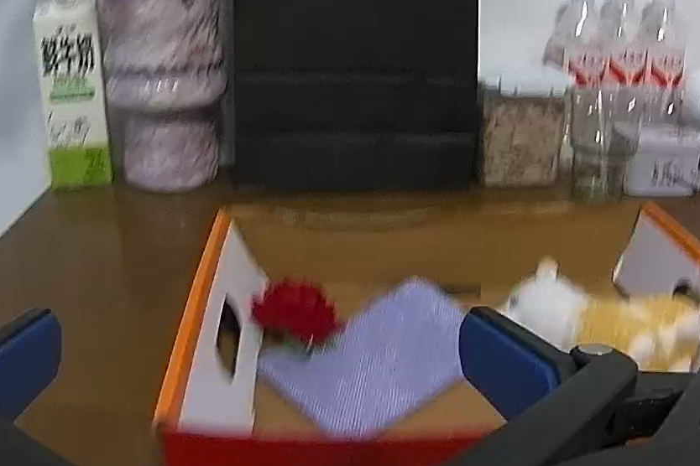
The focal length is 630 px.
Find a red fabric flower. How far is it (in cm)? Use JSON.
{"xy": [295, 309], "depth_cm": 40.4}
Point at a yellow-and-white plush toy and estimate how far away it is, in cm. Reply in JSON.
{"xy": [602, 313], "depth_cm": 31.9}
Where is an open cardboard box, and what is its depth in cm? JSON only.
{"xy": [308, 452], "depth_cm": 23.2}
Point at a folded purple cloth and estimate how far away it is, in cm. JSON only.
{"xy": [368, 356], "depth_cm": 38.5}
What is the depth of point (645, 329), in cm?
30.0
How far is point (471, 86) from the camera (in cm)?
63.5
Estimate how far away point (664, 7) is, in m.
0.673
